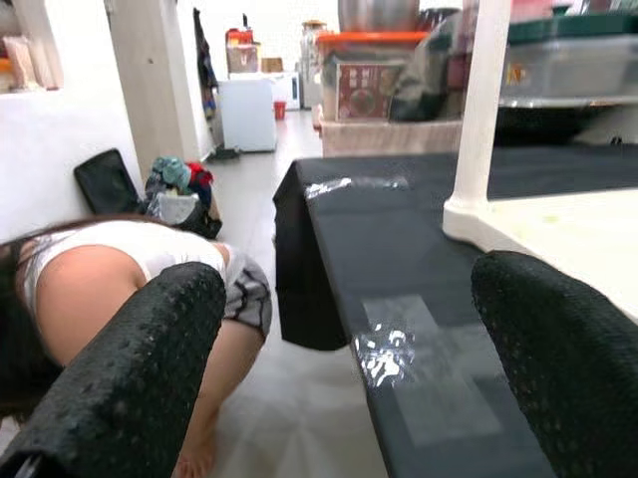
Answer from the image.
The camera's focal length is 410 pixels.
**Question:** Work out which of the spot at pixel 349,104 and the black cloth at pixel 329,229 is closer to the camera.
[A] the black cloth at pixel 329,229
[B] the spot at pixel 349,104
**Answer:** A

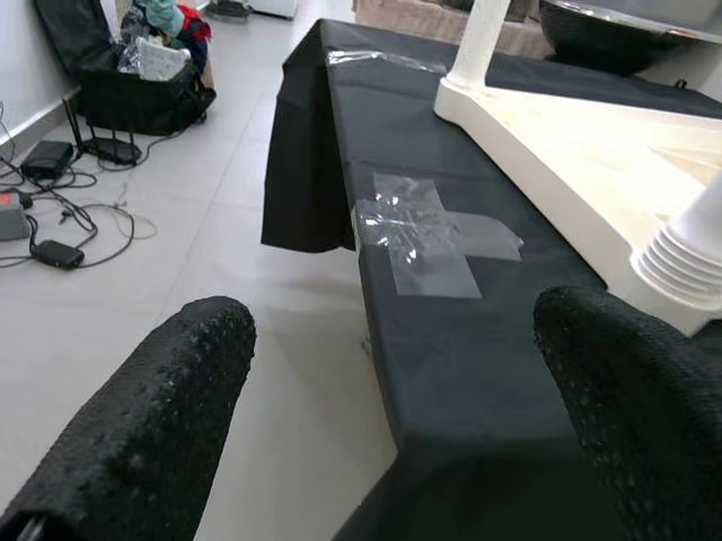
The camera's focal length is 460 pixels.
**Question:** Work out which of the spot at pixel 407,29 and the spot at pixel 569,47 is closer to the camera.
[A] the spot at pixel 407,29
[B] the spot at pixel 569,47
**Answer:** B

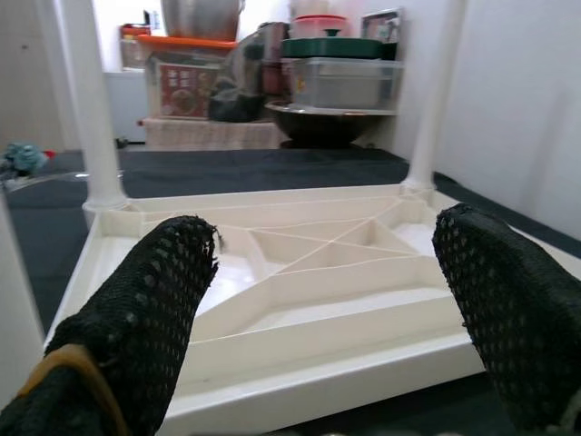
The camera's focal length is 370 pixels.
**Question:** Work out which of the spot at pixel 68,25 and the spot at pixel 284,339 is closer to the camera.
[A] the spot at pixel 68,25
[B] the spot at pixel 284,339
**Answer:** B

